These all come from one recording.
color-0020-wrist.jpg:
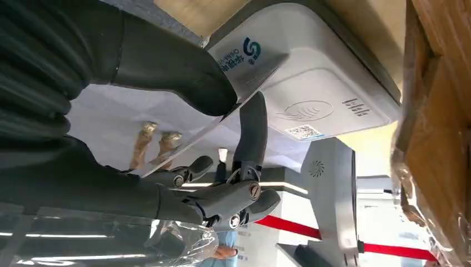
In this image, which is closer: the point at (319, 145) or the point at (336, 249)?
The point at (336, 249)
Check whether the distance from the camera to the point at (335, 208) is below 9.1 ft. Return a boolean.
True
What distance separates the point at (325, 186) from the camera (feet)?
Approx. 4.0 ft
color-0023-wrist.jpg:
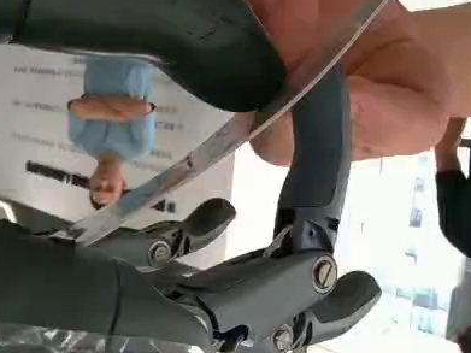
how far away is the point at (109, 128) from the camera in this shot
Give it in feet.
Approx. 9.3 ft
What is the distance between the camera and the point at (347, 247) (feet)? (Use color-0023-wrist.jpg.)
Approx. 13.0 ft
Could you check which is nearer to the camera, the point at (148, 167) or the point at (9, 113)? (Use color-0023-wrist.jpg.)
The point at (148, 167)
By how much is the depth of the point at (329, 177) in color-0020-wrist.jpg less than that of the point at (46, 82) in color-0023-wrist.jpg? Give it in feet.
10.9 ft
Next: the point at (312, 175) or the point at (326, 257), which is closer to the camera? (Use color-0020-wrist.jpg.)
The point at (326, 257)
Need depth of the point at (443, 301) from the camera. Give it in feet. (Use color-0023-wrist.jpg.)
Approx. 11.5 ft
